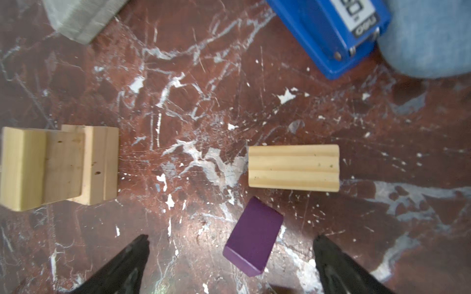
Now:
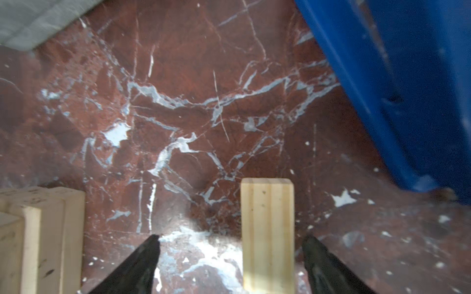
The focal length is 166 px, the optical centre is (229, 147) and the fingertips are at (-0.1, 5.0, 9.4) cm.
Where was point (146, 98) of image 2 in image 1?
[153, 57]
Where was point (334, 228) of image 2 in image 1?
[281, 120]
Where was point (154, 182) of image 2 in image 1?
[160, 112]
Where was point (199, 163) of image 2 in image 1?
[187, 92]
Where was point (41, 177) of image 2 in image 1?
[94, 123]
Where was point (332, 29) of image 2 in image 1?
out of view
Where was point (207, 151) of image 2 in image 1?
[191, 83]
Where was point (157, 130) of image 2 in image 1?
[160, 76]
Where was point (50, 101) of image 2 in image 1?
[99, 73]
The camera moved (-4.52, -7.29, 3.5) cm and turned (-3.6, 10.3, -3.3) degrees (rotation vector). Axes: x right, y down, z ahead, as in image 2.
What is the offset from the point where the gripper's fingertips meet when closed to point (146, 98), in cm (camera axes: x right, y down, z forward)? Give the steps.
In image 1: (153, 57)
Lens distortion: small
With the camera's turn undone = (153, 57) rotated by (3.6, -10.3, 3.3) degrees = (116, 26)
Disparity in y = 26 - 98 = -72 px
Pixels from centre = 26 - 147 = -121 px
Depth = (focal length × move down - pixels from centre × move ahead) / disparity = (166 × (-7.29) - (-121) × 3.5) / (-72) = (-1210.14 - (-423.5)) / (-72) = -786.64 / (-72) = 10.9 cm
Right of the camera ≈ -5.4 cm
Down from the camera ≈ -3.0 cm
Offset = (right, down, depth) - fingertips = (-5.4, -3.0, 10.9) - (-0.1, 5.0, 9.4) = (-5.3, -8.0, 1.5) cm
Between the fingers? no
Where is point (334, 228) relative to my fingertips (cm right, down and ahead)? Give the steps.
In image 1: (281, 120)
Lens distortion: small
With the camera's turn undone = (281, 120) rotated by (3.6, -10.3, 3.3) degrees = (252, 113)
Disparity in y = 113 - 228 = -115 px
Pixels from centre = 113 - 147 = -34 px
Depth = (focal length × move down - pixels from centre × move ahead) / disparity = (166 × (-7.29) - (-34) × 3.5) / (-115) = (-1210.14 - (-119)) / (-115) = -1091.14 / (-115) = 9.5 cm
Right of the camera ≈ 6.0 cm
Down from the camera ≈ 4.3 cm
Offset = (right, down, depth) - fingertips = (6.0, 4.3, 9.5) - (-0.1, 5.0, 9.4) = (6.1, -0.7, 0.1) cm
Between the fingers? no
